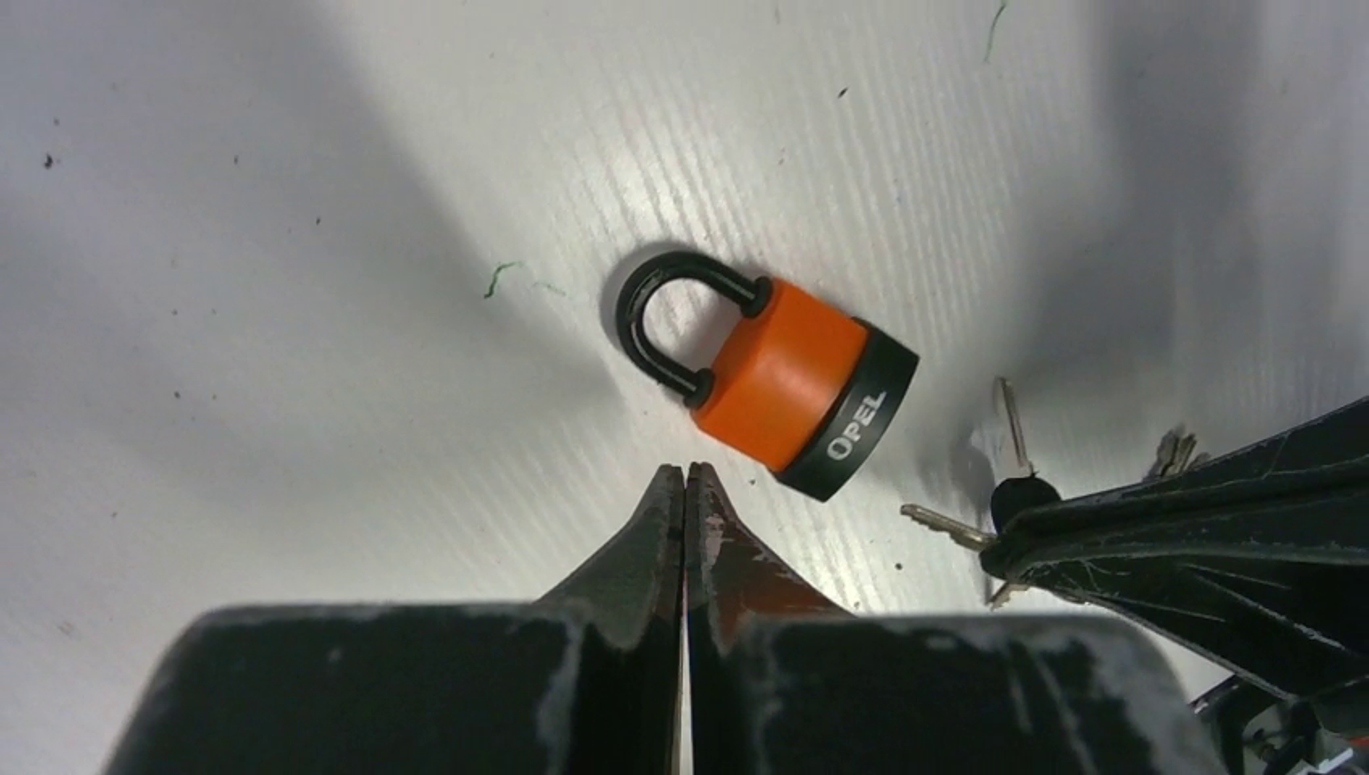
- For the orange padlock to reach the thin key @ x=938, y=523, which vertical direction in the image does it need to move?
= down
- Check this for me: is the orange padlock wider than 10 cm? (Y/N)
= N
